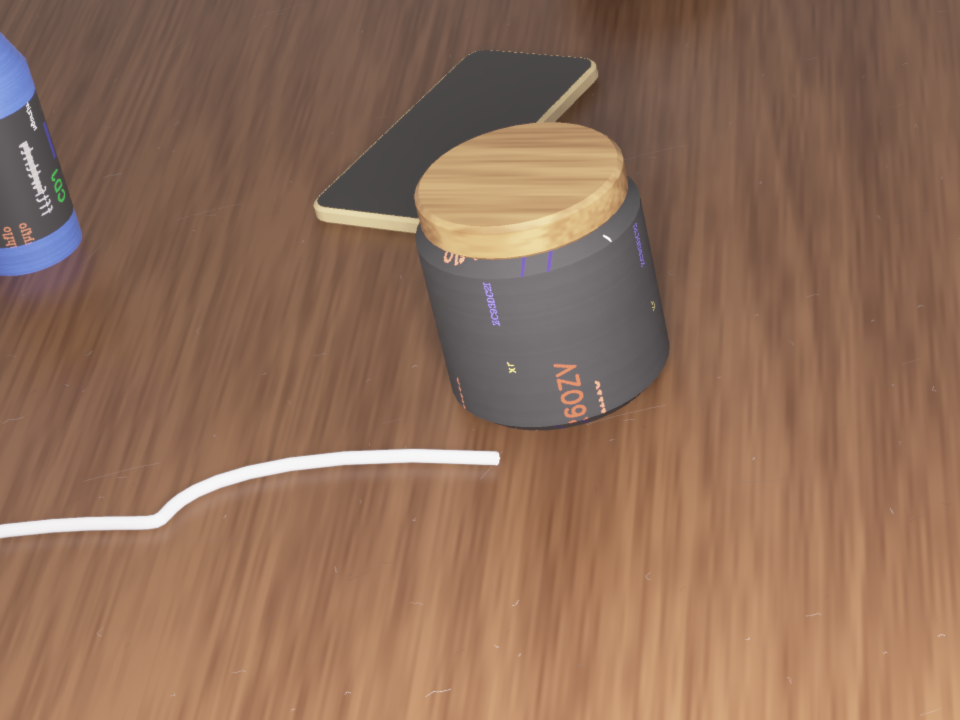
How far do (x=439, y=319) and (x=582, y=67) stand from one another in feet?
0.921

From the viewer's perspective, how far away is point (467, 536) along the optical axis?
1.070m

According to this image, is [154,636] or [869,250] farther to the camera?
[869,250]

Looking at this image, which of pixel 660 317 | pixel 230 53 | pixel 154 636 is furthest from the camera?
pixel 230 53

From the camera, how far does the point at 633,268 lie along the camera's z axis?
3.597 ft

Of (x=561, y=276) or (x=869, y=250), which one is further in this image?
(x=869, y=250)

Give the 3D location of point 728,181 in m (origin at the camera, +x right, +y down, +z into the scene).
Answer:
(0.110, -0.079, 1.255)

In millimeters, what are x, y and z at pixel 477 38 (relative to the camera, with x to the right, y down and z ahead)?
(-1, -162, 1427)

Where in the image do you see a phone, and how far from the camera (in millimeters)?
[447,123], 1338 millimeters

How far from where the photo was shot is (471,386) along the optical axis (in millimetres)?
1118

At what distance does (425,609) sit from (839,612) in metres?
0.154

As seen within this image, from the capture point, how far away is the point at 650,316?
3.654ft

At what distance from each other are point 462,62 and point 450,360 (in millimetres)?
302

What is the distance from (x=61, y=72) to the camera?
4.902 ft

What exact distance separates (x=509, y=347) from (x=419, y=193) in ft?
0.230

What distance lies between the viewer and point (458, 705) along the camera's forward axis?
0.987 m

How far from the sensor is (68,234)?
1320mm

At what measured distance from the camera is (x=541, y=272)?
3.521 ft
